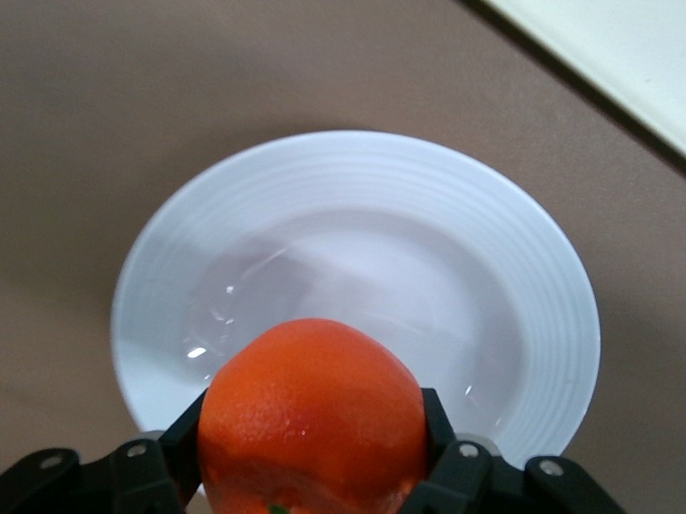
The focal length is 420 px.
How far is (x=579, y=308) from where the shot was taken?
7.22 inches

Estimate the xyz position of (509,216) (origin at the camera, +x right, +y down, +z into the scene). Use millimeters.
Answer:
(69, -19, 175)

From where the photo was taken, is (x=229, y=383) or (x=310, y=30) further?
(x=310, y=30)

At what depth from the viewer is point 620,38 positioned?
158 millimetres

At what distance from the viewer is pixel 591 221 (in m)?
0.189

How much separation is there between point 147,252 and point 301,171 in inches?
3.10

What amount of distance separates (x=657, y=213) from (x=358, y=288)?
0.140m

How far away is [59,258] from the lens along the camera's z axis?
0.695 ft

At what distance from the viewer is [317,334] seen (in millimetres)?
132

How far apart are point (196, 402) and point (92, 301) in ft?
0.401

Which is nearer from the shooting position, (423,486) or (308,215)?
(423,486)

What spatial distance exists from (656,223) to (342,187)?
0.471 feet

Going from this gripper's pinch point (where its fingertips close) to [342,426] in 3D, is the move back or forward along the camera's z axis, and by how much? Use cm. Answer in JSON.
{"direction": "back", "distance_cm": 5.2}

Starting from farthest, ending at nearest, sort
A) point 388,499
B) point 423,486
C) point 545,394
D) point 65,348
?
1. point 65,348
2. point 545,394
3. point 388,499
4. point 423,486

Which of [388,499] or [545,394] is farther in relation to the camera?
[545,394]

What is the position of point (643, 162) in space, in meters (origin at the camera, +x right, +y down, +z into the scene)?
(0.129, -0.043, 0.178)

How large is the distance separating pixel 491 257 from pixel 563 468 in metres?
0.101

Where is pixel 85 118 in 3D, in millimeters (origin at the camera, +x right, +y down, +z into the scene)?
(-118, -65, 185)

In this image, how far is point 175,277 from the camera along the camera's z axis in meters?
0.192

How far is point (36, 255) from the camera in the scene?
0.212 meters

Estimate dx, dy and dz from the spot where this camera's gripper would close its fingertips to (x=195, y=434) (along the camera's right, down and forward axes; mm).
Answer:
(-35, -10, -40)

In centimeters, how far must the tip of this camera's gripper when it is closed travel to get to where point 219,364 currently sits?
7.4

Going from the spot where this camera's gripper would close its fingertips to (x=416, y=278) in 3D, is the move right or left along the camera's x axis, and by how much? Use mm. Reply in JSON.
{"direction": "right", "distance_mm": 44}

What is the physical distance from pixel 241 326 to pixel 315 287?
44mm

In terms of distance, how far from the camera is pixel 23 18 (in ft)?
0.567

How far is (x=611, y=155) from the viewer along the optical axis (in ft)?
0.585

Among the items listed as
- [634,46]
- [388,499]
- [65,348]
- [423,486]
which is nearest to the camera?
[423,486]
